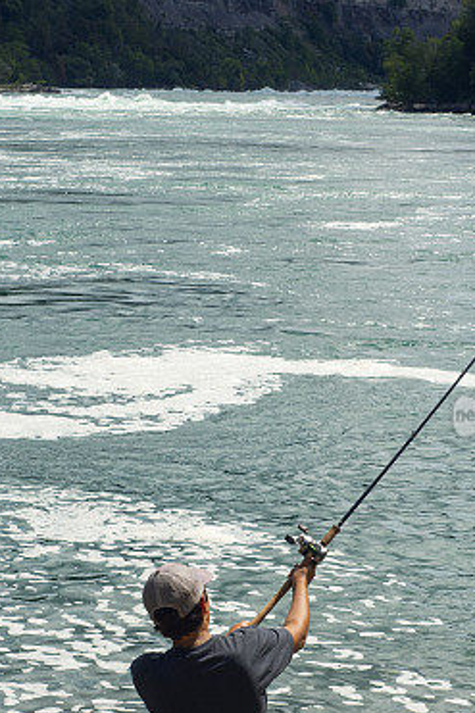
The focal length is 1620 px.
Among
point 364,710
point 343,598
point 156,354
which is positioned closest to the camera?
point 364,710

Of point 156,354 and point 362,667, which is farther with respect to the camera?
point 156,354

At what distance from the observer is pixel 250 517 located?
10702mm

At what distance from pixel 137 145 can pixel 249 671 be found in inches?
2253

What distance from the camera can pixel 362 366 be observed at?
16.4 metres

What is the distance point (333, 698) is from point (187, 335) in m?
10.2

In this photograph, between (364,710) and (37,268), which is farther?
(37,268)

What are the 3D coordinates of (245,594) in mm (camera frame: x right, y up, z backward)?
(44, -1351, -9137)

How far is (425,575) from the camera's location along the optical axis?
9697 millimetres

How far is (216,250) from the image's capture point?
26.6 metres

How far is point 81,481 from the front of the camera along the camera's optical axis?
38.0ft

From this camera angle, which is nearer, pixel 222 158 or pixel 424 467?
pixel 424 467

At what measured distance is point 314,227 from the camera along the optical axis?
100ft

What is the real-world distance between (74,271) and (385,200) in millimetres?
15339

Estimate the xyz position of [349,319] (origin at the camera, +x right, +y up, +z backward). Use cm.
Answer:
(134, 44, -1951)

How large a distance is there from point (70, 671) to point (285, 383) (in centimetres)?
749

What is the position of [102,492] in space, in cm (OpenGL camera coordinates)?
(-94, -95, -1130)

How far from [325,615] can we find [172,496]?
2.44m

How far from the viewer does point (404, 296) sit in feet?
71.3

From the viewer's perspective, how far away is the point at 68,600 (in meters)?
9.06

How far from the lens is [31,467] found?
11.9 m

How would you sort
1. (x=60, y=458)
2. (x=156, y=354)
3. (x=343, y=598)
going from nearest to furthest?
(x=343, y=598) < (x=60, y=458) < (x=156, y=354)

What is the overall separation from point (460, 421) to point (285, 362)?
274 cm
